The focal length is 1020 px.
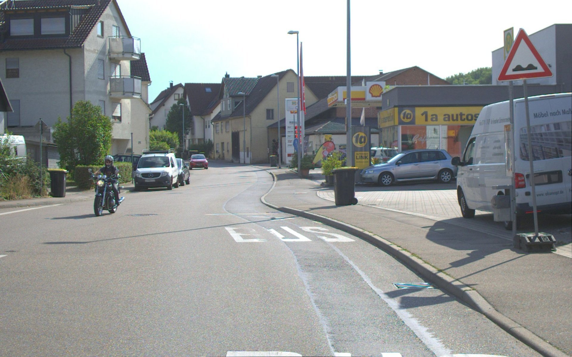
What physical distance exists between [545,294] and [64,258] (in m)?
7.63

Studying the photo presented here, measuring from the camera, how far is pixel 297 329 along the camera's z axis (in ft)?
29.9

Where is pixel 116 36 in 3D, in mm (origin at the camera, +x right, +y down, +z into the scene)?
(-11613, -9509, 70651)

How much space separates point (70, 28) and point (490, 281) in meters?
58.9

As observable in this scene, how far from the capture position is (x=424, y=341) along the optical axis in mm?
8709

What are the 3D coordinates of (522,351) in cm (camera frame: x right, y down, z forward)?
(194, 143, 831)

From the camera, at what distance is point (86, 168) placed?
4657cm

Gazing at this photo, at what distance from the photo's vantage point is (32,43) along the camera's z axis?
66.8 meters

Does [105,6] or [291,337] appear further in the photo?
[105,6]

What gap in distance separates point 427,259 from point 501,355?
6.32 meters

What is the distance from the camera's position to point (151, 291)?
11.7m

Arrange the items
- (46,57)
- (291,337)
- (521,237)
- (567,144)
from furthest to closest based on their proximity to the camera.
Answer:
(46,57), (567,144), (521,237), (291,337)

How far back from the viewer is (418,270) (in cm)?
1428

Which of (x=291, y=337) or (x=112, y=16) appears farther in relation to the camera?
(x=112, y=16)

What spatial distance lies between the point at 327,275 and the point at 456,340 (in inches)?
190

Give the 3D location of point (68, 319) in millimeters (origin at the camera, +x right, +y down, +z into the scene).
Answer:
(-2030, 1361, 9633)

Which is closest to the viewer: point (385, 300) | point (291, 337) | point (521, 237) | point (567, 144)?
point (291, 337)

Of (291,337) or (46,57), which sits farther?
(46,57)

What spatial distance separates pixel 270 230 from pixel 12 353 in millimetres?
13407

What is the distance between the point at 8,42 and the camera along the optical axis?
67344mm

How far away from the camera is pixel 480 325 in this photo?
31.0 feet

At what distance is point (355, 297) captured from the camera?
11421 mm

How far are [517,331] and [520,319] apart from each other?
55cm
